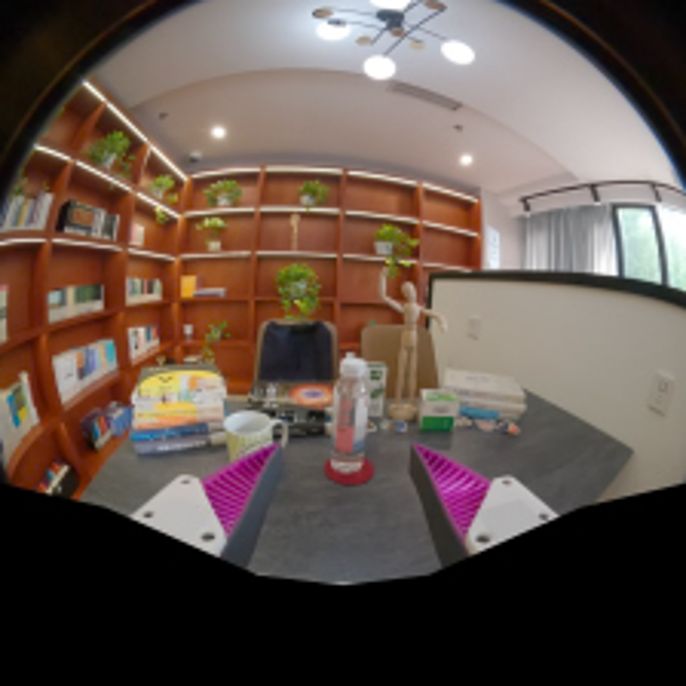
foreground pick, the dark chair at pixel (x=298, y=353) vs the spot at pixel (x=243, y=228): dark chair at pixel (x=298, y=353)
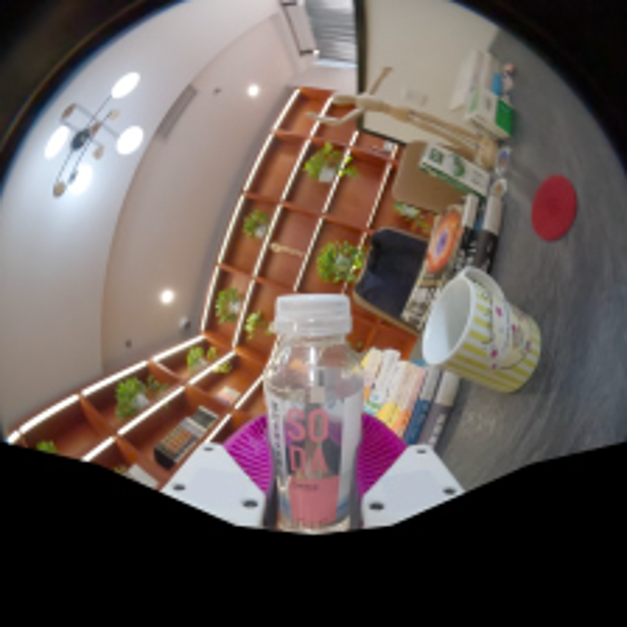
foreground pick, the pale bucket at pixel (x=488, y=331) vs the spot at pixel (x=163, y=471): pale bucket at pixel (x=488, y=331)
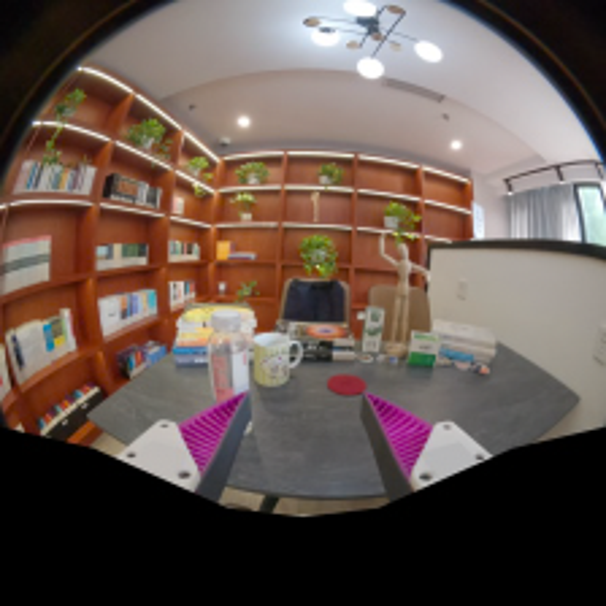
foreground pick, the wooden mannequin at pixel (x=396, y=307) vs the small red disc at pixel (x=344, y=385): small red disc
